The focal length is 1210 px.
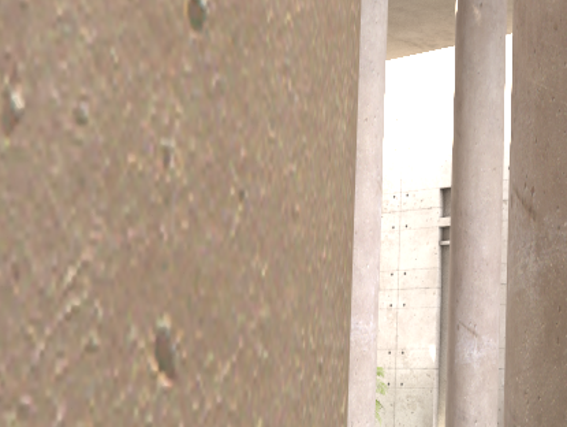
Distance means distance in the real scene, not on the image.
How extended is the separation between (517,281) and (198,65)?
627 centimetres

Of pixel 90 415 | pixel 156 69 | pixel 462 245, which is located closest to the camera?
pixel 90 415

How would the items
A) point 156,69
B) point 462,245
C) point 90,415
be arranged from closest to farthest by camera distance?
point 90,415 < point 156,69 < point 462,245

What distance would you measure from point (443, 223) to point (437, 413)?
4.95 meters

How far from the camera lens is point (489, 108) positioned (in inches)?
736

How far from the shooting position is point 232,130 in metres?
0.95

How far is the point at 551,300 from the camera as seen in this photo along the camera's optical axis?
680cm

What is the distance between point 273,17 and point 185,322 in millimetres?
266

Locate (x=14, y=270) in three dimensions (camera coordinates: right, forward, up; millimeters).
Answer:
(-184, 836, -39)

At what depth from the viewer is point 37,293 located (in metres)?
0.84

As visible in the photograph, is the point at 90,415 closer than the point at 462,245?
Yes

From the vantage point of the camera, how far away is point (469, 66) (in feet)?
61.8

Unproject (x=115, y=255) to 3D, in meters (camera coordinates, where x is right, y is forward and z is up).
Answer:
(-0.12, 0.87, -0.03)

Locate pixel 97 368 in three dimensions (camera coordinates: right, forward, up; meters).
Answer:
(-0.13, 0.85, -0.11)

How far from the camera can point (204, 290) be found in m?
0.91

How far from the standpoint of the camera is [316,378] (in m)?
1.03

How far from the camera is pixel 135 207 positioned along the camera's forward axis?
0.88m

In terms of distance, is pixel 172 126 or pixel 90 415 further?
pixel 172 126

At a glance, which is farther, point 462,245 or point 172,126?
point 462,245

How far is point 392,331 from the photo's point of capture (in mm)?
32244

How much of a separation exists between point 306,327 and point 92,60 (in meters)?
0.29

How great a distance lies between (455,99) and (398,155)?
1403 cm

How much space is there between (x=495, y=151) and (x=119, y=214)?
18.1 meters
